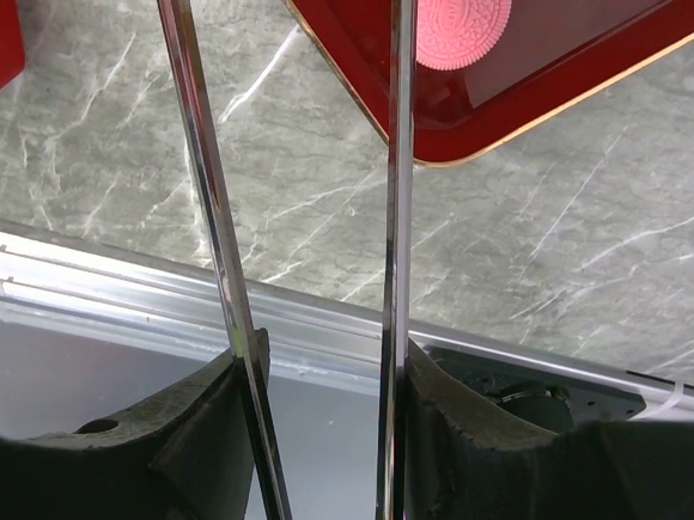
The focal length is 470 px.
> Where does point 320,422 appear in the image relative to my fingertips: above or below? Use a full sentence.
In the image, point 320,422 is below the fingertips.
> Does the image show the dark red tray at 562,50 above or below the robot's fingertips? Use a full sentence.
The dark red tray at 562,50 appears above the robot's fingertips in the image.
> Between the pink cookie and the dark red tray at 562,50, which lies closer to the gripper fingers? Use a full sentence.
Between the pink cookie and the dark red tray at 562,50, my fingertips are closest to the pink cookie.
